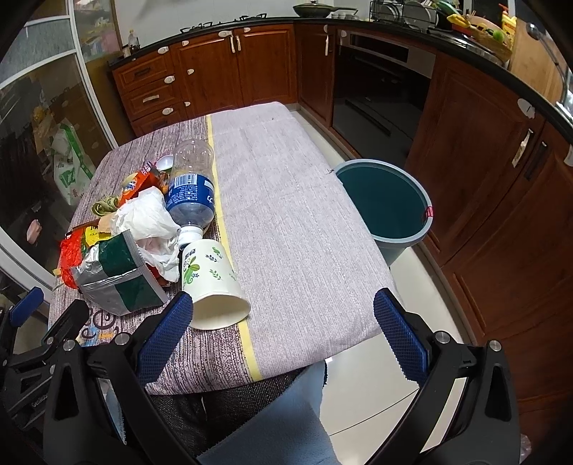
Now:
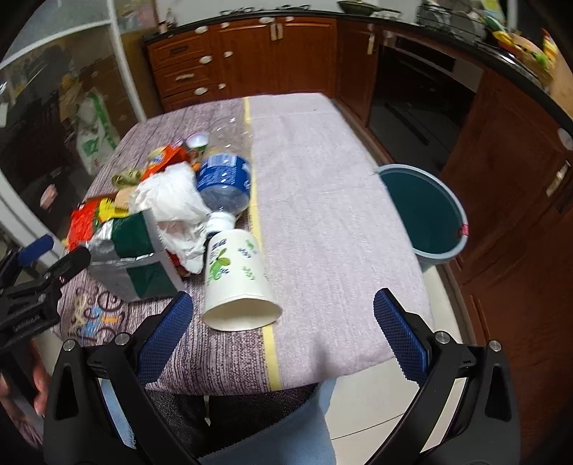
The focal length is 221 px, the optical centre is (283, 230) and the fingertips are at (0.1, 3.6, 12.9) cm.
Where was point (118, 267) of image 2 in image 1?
[107, 284]
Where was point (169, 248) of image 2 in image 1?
[148, 262]
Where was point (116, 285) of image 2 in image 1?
[108, 301]
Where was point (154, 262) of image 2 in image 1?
[138, 276]
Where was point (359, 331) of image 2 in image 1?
[325, 317]
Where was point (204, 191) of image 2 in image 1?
[173, 210]
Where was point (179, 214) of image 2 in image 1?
[153, 232]
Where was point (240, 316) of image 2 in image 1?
[216, 315]
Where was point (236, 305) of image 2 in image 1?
[208, 304]
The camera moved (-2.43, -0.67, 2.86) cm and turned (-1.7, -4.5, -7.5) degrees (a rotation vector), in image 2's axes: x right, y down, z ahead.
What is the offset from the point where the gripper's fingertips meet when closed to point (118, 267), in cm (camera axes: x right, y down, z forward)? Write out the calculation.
Match in image 1: (107, 284)
Lens distortion: too large to triangulate
Estimated depth ~ 17.8 cm
Right of the camera ~ -17.1 cm
Down from the camera ~ 3.7 cm
From the fingertips = (right, down, depth) - fingertips = (-17.1, 3.7, 17.8) - (0.1, 3.6, 12.9) = (-17.2, 0.1, 4.9) cm
Between the fingers? no
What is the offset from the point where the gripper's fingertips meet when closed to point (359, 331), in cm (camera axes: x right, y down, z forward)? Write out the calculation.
Match in image 1: (325, 317)
Lens distortion: too large to triangulate
Estimated depth ~ 19.6 cm
Right of the camera ~ 7.6 cm
Down from the camera ~ 10.1 cm
From the fingertips = (right, down, depth) - fingertips = (7.6, 10.1, 19.6) - (0.1, 3.6, 12.9) = (7.5, 6.5, 6.7) cm
Between the fingers? no
